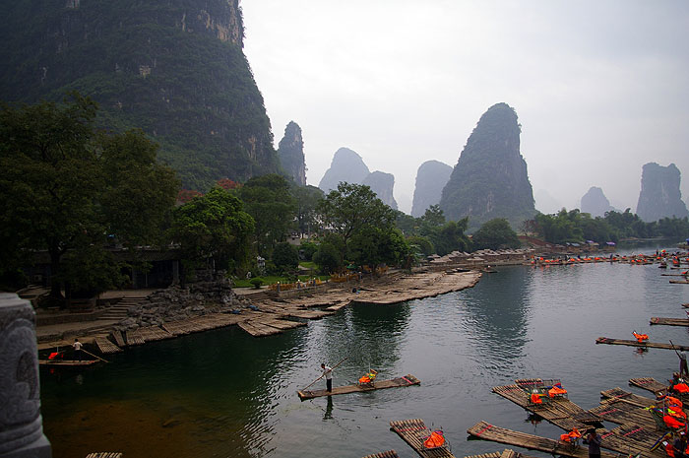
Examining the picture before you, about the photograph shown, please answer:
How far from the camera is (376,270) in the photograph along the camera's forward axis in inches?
2240

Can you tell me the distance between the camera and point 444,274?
213 ft

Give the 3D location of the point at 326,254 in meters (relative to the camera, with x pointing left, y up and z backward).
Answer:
(2.28, -3.20, -51.28)

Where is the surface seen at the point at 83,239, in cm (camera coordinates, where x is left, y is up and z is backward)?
(1806, -75, -2834)

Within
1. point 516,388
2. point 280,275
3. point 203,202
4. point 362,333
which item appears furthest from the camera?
point 280,275

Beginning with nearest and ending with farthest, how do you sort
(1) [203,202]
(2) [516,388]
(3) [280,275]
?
(2) [516,388] → (1) [203,202] → (3) [280,275]

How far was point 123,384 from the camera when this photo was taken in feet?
65.9

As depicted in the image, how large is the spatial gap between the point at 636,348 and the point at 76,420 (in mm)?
30262

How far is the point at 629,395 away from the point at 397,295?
2773cm

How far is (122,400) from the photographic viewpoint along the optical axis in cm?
1825

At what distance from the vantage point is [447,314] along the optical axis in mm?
36531

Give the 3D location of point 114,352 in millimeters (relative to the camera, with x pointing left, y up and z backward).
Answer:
(13588, -7274, -24250)

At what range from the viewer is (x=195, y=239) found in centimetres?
3362

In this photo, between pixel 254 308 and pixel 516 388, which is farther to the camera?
pixel 254 308

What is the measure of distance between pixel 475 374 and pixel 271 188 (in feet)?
169

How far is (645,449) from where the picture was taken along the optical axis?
1340 cm

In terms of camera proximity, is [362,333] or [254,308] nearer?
[362,333]

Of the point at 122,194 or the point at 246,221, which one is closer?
the point at 122,194

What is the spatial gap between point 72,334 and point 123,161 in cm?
1373

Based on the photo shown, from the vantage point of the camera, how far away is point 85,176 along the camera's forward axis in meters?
27.4

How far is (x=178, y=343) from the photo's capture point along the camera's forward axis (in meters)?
27.1

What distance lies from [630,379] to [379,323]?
57.0 feet

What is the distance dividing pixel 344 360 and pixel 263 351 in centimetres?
548
